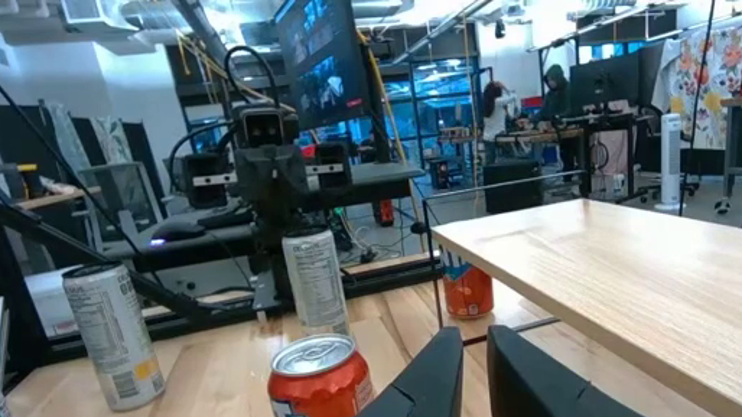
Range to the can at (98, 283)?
Approx. 46.4 centimetres.
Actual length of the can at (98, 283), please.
Approx. 15.9 centimetres.
